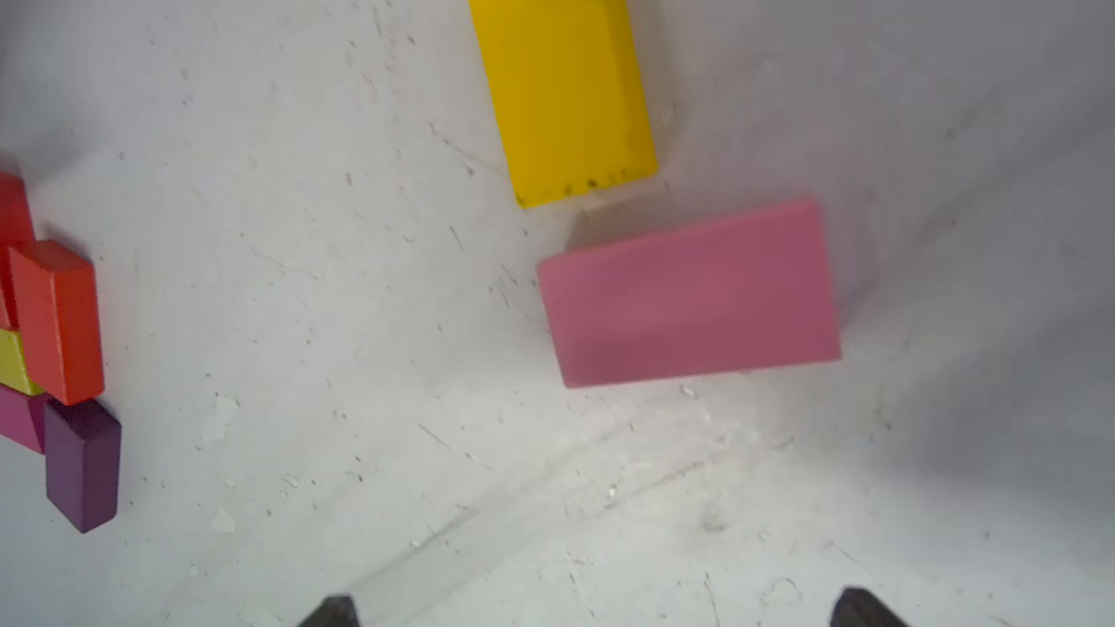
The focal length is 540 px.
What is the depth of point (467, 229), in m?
0.146
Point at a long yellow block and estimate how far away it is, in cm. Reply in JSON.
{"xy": [551, 19], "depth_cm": 10.8}
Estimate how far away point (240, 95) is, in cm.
16.5
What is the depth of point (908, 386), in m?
0.114
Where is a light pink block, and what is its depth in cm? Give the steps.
Position in the image: (694, 294)
Opposite edges: (550, 327), (832, 277)
Apparent span = √((832 − 550)² + (327 − 277)²) = 286 px
Actual span ≈ 6.0 cm
Distance from the camera = focal length × actual span / apparent span = 540 × 6.0 / 286 = 11.3 cm
